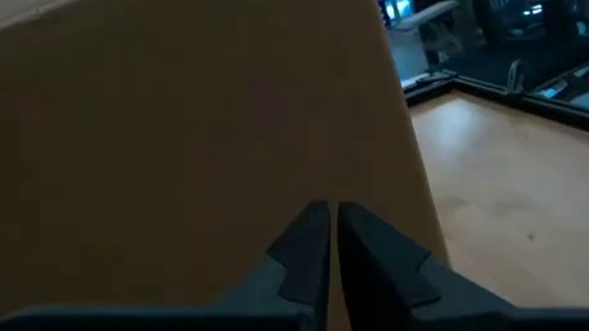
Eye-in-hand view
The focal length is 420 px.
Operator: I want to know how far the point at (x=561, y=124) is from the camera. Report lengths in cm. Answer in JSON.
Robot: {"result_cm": 52.8}
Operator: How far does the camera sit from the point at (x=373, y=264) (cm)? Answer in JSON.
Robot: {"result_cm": 7.2}
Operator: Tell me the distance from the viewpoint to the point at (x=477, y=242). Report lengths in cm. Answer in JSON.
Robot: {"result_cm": 36.7}
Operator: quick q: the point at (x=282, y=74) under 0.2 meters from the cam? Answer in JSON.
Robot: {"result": true}
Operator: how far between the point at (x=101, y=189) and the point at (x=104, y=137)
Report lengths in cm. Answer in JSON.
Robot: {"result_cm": 2.1}
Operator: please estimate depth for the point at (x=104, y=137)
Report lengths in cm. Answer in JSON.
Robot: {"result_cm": 15.5}
